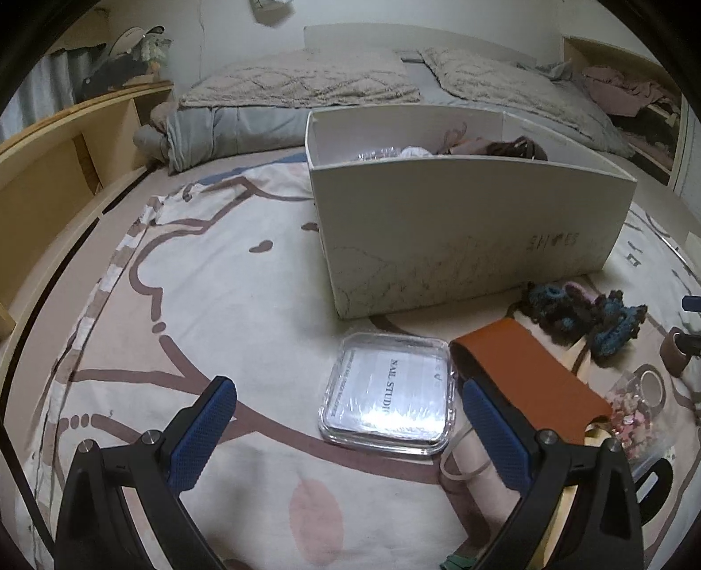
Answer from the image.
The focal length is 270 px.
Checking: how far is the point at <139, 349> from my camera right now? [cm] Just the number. 16.8
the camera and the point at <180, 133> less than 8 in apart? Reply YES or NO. NO
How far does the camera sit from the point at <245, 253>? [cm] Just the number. 26.7
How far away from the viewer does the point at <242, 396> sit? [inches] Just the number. 6.0
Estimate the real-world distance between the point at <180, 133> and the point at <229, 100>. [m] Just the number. 0.152
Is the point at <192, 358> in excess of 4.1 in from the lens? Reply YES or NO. YES
